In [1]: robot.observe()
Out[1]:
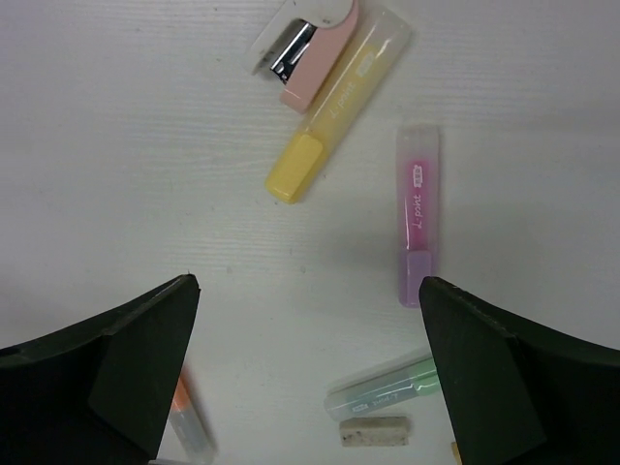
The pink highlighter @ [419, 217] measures 2.3 centimeters across.
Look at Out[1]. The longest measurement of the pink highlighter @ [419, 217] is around 11.2 centimeters.
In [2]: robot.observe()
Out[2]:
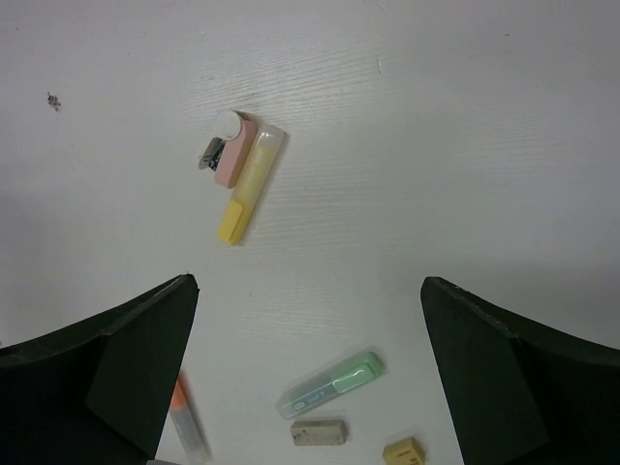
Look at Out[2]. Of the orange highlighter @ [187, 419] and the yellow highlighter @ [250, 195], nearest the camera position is the yellow highlighter.
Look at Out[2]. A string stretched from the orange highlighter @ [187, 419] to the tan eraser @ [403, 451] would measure 23.5 centimeters.
